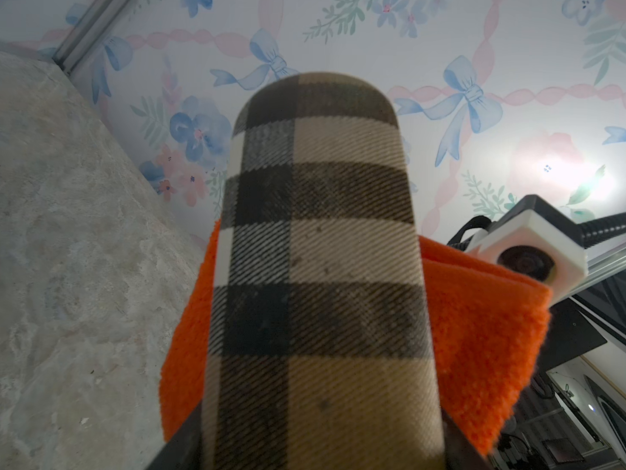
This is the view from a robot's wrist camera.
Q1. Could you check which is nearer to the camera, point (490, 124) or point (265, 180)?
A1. point (265, 180)

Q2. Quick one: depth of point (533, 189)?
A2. 60.3 cm

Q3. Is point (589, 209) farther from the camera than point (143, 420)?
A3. yes

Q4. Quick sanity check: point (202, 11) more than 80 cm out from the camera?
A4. no

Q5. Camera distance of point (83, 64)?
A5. 64.6 cm

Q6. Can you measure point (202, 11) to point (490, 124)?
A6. 63.3 cm

